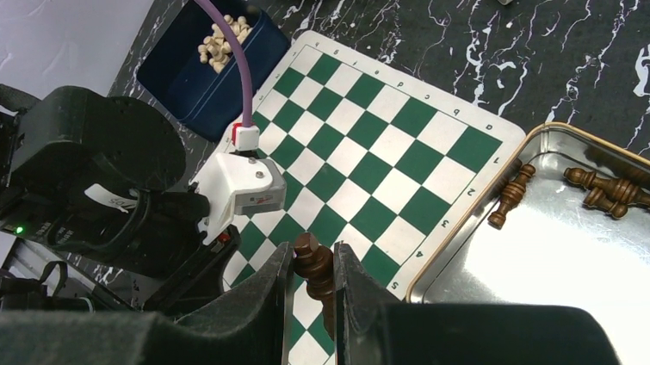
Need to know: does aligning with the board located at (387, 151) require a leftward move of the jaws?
No
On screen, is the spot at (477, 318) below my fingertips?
Yes.
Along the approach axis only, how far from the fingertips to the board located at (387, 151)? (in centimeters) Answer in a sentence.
Looking down the gripper's axis, the fingertips are behind the board located at (387, 151) by 21.3 cm.
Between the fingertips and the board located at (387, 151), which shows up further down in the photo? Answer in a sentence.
The fingertips are further down in the photo.
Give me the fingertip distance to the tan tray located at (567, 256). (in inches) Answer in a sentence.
The gap between the jaw tips and the tan tray located at (567, 256) is about 9.3 in.
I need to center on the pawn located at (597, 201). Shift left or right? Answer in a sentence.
To bring the tool in line with the pawn located at (597, 201), nudge it right.
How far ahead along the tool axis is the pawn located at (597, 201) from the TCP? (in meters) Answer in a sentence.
The approach-axis offset between the TCP and the pawn located at (597, 201) is 0.098 m.
